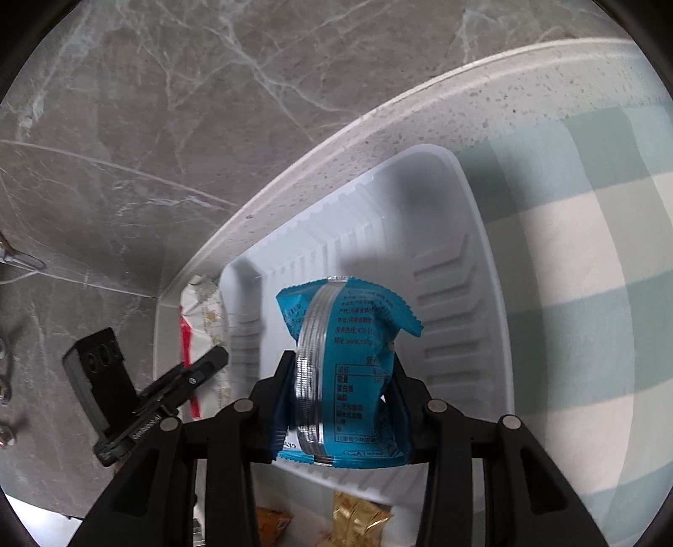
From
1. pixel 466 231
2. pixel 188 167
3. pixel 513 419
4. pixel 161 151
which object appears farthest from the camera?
pixel 188 167

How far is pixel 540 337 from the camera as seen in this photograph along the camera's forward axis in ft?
0.309

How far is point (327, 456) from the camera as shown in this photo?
81 mm

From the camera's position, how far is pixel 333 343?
0.294ft

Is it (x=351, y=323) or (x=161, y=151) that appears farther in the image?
(x=161, y=151)

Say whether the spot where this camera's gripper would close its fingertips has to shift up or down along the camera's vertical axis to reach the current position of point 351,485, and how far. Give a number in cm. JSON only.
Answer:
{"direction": "down", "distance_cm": 8.7}

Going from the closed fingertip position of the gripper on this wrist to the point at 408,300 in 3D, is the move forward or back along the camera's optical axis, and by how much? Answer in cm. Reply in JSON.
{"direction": "forward", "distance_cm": 2.3}

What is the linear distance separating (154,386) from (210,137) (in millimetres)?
242

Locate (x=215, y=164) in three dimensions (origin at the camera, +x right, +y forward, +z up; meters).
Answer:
(-0.090, 0.157, 0.089)

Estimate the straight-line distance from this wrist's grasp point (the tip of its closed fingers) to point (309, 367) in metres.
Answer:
0.043

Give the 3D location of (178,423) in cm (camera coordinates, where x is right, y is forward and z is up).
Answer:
(-5.2, 6.1, -4.5)

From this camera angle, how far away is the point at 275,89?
0.106 m

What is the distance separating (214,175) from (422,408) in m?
0.202

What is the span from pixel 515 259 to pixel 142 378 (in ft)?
2.233

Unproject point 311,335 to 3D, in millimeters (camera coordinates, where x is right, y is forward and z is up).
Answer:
(-9, 93, -19)

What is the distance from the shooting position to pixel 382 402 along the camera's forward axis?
0.289 feet

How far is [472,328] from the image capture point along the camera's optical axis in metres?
0.119

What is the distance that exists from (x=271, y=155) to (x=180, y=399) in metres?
0.198

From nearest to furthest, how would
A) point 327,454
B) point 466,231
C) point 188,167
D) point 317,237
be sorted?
point 327,454
point 466,231
point 188,167
point 317,237

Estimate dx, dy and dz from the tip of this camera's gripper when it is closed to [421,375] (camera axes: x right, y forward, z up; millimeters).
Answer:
(48, 6, -17)

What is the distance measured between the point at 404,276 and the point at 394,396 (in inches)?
3.47

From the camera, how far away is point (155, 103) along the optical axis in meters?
0.091

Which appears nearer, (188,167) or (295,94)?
(295,94)

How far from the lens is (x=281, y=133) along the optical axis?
0.139 metres

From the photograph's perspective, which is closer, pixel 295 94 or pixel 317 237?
pixel 295 94

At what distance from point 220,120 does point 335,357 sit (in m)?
0.148

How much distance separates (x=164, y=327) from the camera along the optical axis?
0.497m
